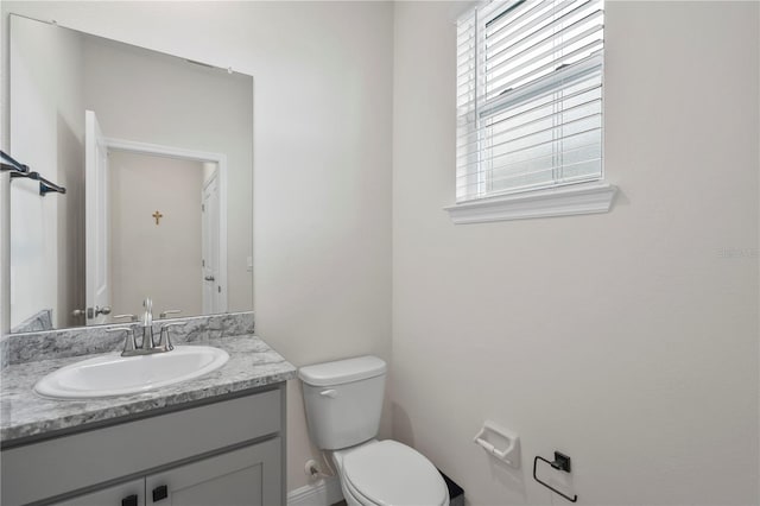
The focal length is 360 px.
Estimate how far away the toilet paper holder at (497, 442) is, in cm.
140.8
